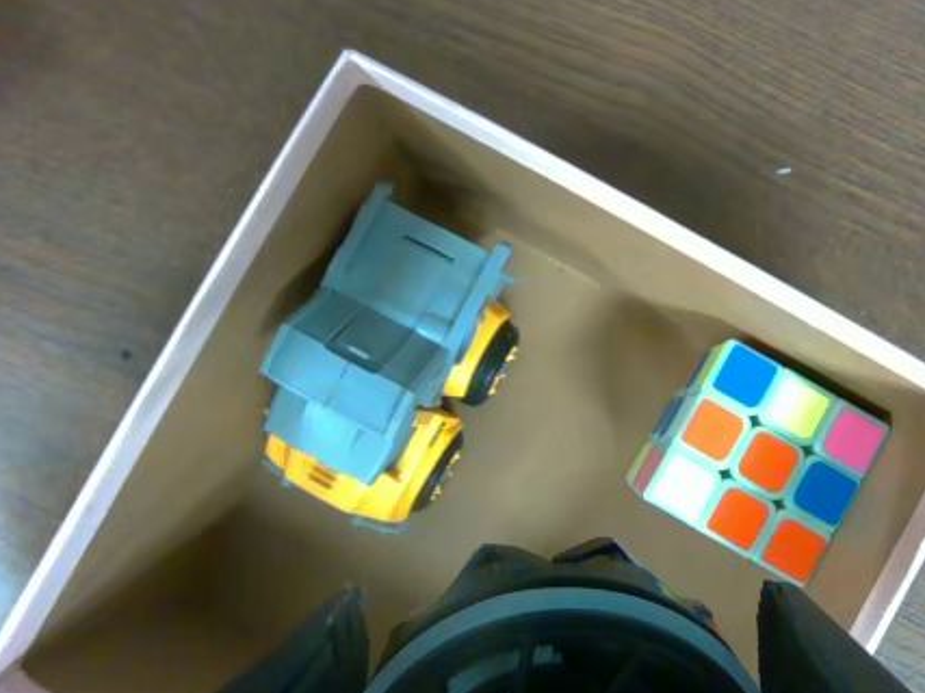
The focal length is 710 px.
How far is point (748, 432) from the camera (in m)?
0.210
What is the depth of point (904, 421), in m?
0.202
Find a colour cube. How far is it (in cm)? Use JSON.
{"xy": [757, 458], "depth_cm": 20.9}
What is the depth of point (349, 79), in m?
0.180
